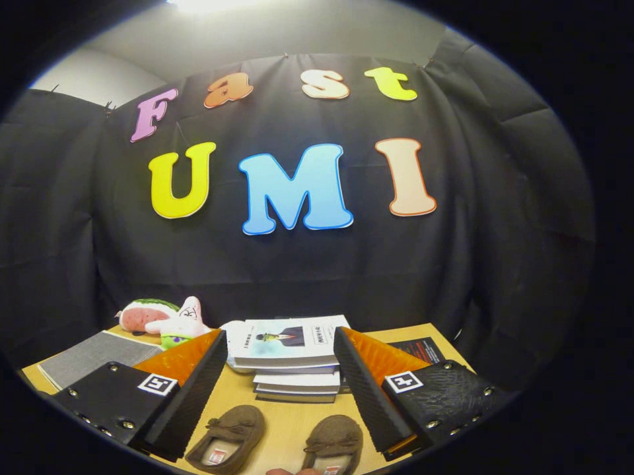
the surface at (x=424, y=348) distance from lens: 16.4in
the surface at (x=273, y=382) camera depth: 12.0in
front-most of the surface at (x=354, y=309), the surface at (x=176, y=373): the surface at (x=176, y=373)
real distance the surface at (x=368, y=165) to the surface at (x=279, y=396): 29.6in
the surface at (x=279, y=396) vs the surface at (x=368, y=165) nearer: the surface at (x=279, y=396)
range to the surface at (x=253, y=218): 26.6in
